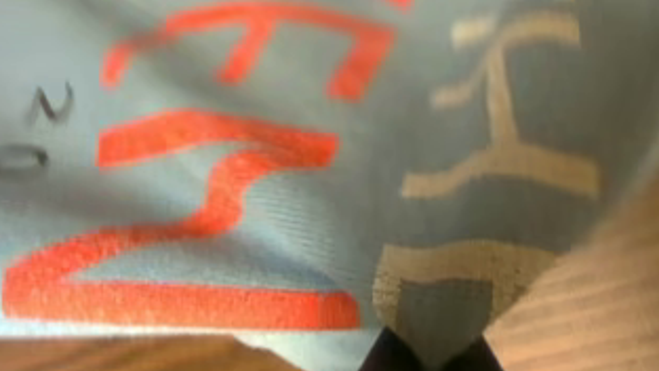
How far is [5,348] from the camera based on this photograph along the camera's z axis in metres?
0.363

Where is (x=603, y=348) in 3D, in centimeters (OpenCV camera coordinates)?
(10.5, 6.2, 25.6)

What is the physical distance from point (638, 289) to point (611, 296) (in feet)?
0.034

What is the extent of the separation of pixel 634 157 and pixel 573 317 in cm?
7.0

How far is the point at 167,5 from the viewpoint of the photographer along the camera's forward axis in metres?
0.256

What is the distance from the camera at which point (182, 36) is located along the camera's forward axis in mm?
257

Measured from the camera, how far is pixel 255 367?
0.317 metres

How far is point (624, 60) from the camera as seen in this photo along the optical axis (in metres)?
0.210

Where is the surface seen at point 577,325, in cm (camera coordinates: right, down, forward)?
(9.5, 5.3, 25.6)

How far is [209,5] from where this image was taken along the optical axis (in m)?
0.251

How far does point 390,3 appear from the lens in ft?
0.756

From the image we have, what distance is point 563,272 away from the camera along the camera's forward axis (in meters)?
0.249

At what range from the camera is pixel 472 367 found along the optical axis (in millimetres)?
76

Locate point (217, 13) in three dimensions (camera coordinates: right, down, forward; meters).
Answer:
(-0.040, -0.063, 0.251)
